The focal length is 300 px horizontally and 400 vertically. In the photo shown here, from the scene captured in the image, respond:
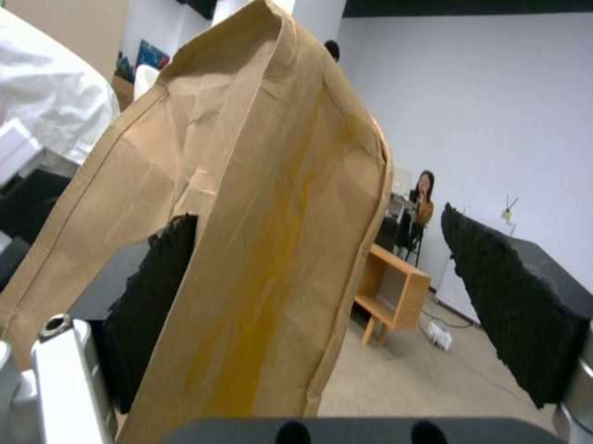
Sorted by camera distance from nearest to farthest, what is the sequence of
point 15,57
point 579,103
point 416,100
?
point 15,57
point 579,103
point 416,100

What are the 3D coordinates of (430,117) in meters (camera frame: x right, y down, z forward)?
(1.831, -1.050, 4.024)

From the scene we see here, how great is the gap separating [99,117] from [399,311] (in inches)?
55.57

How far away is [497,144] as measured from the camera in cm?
359.1

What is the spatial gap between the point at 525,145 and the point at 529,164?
17.4 cm

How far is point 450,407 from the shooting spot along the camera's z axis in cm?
144.7

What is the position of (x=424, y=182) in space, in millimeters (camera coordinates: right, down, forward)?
(1516, -337, 3495)

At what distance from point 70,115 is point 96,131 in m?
0.056

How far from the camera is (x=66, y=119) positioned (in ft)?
2.273

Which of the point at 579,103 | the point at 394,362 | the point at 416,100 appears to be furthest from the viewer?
the point at 416,100

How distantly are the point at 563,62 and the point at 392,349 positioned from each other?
11.212 ft

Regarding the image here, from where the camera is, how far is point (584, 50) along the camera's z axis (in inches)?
126.57

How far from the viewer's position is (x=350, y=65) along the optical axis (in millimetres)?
4856

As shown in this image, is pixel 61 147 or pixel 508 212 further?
pixel 508 212

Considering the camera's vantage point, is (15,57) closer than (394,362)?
Yes

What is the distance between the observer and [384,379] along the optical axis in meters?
1.407

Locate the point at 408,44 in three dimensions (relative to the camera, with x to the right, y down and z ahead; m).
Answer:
(1.633, -1.909, 4.285)

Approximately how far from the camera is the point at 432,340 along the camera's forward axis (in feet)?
7.284

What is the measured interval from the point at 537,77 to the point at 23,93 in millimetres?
4496

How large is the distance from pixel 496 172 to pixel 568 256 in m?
0.975

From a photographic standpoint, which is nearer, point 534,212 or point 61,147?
point 61,147

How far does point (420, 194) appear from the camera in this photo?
11.423ft

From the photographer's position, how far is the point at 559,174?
10.674 feet
